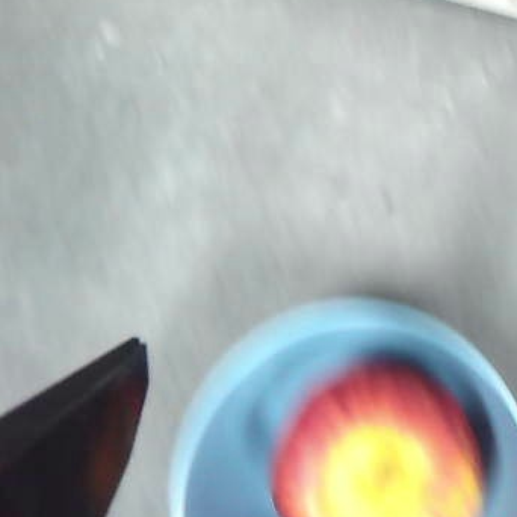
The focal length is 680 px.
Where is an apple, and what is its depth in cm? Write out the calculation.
Pixel: (378, 479)
Edge pixels: (274, 461), (481, 461)
Apparent span = 481 - 274 = 207 px
Physical span: about 6.8 cm
Depth = focal length * physical span / apparent span = 680 * 6.8 / 207 = 22.3 cm
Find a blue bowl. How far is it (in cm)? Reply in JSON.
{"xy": [221, 502], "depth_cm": 23.9}
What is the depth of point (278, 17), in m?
0.351
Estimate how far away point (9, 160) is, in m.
0.330
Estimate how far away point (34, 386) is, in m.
0.295
